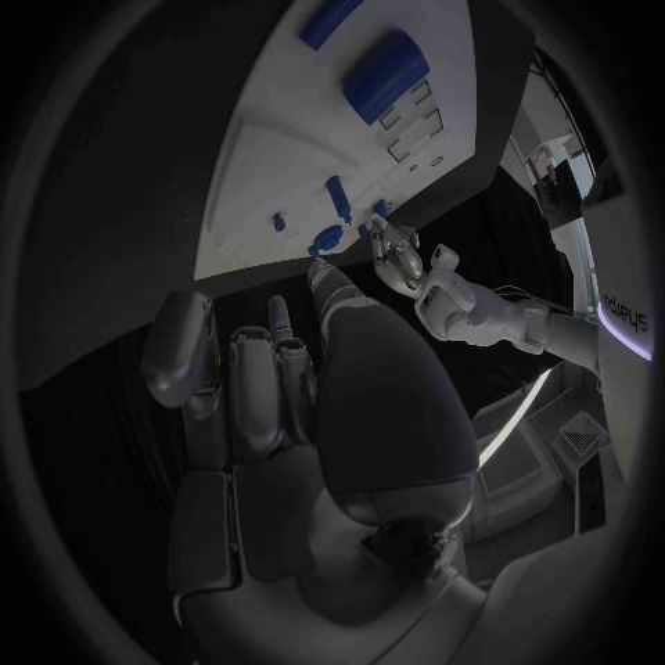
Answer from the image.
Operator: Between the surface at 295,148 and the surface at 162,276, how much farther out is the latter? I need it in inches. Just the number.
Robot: 2.3
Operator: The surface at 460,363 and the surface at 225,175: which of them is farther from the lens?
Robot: surface at 460,363
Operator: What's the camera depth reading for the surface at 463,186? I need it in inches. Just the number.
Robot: 15.2
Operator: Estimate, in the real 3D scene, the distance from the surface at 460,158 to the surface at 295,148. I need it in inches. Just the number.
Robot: 13.0
